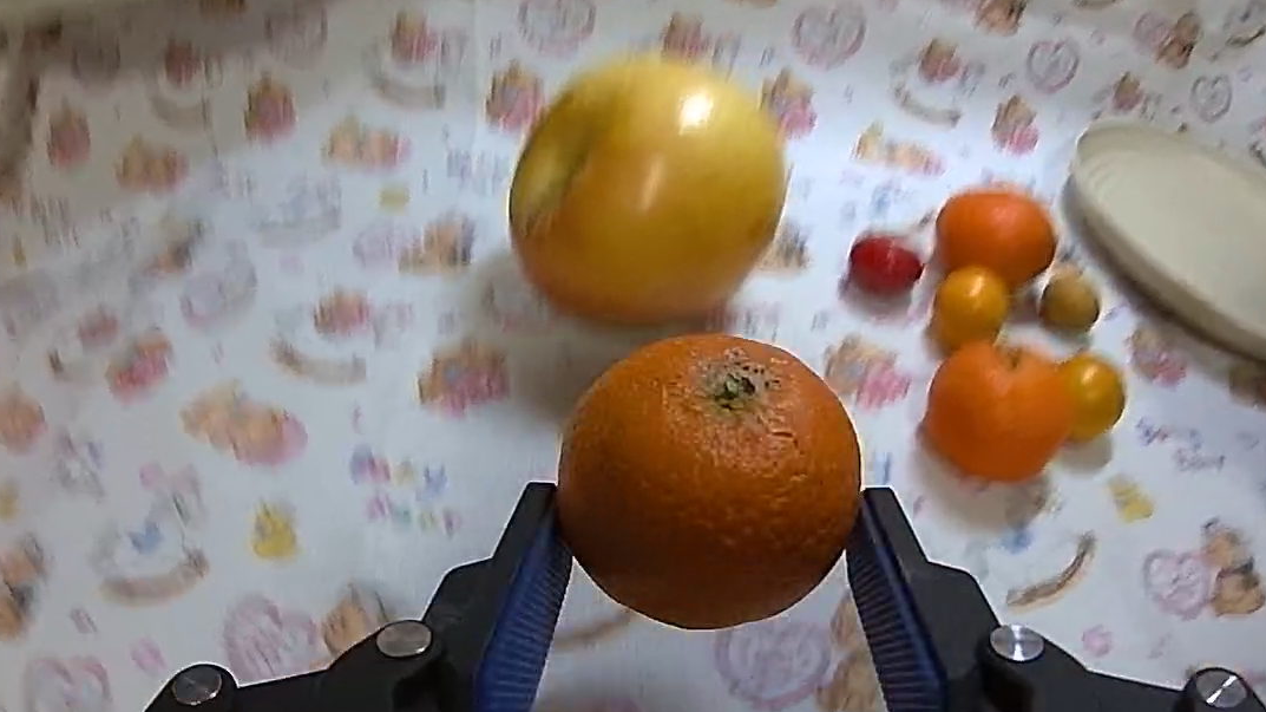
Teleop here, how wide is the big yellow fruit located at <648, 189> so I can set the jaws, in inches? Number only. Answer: 3.3
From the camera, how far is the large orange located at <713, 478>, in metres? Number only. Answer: 0.094
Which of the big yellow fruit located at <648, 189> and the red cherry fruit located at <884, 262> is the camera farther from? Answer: red cherry fruit
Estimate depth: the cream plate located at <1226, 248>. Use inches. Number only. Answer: 12.3
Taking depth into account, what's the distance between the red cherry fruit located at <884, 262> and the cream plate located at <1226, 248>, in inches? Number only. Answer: 8.8
